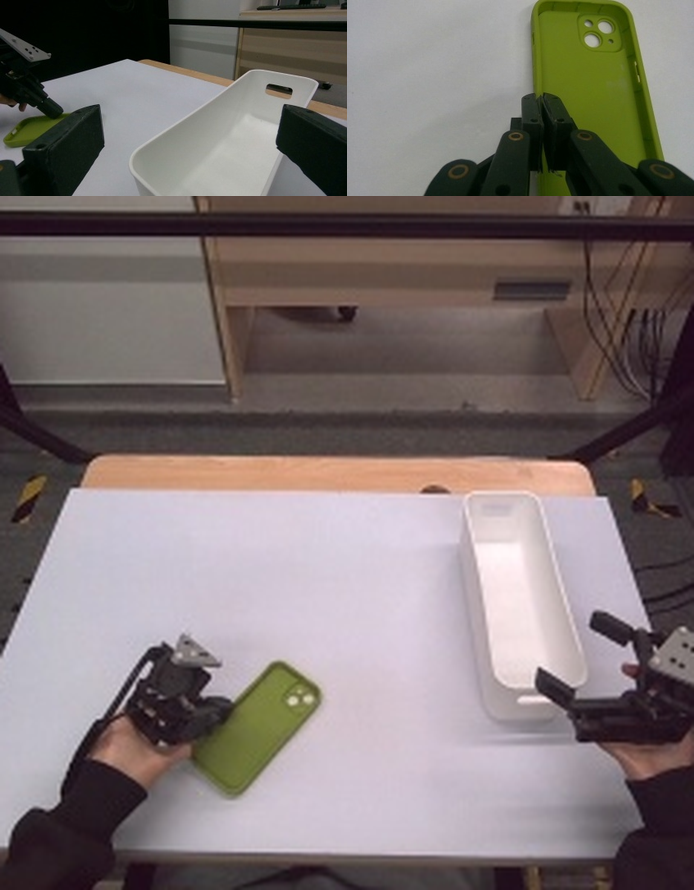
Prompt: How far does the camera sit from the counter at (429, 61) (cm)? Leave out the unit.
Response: 12.4

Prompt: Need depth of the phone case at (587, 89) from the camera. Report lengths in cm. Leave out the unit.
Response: 11.3

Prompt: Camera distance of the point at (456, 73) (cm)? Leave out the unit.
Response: 12.3

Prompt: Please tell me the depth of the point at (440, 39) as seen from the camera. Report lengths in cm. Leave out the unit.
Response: 12.9

